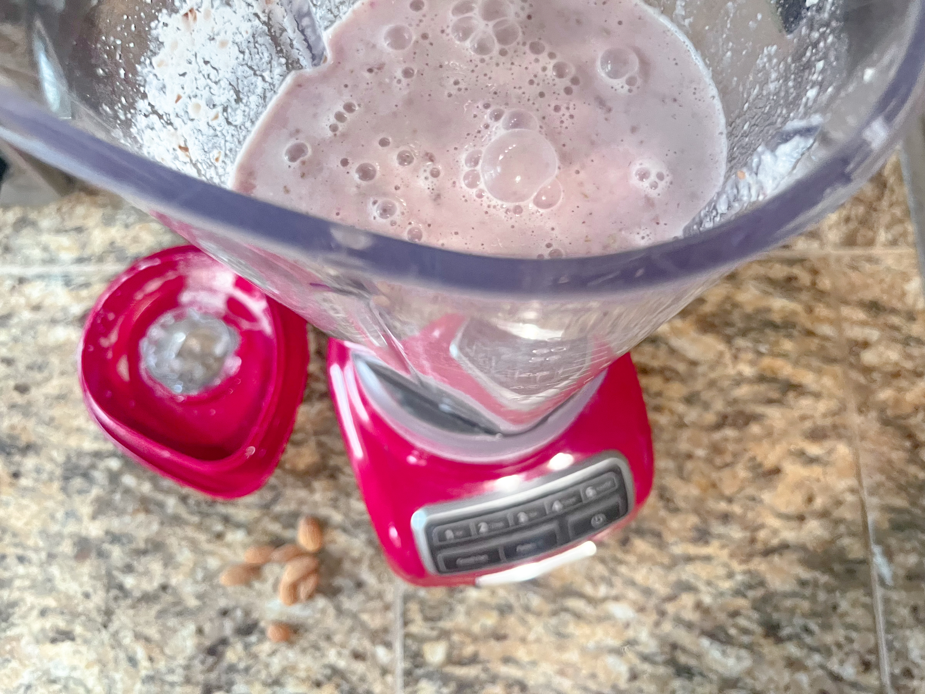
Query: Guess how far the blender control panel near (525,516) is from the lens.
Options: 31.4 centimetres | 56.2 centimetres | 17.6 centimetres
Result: 56.2 centimetres
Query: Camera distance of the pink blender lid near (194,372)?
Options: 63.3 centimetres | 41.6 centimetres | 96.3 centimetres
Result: 63.3 centimetres
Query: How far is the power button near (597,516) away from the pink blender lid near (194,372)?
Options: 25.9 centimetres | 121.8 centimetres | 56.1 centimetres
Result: 25.9 centimetres
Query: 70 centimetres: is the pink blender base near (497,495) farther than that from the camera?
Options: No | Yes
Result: No
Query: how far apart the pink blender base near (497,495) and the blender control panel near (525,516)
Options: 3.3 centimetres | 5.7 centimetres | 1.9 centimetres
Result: 1.9 centimetres
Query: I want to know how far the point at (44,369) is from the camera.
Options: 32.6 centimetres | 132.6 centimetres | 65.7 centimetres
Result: 65.7 centimetres
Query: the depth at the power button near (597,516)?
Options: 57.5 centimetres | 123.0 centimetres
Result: 57.5 centimetres
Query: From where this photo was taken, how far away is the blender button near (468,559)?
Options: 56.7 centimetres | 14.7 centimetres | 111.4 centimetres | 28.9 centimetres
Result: 56.7 centimetres
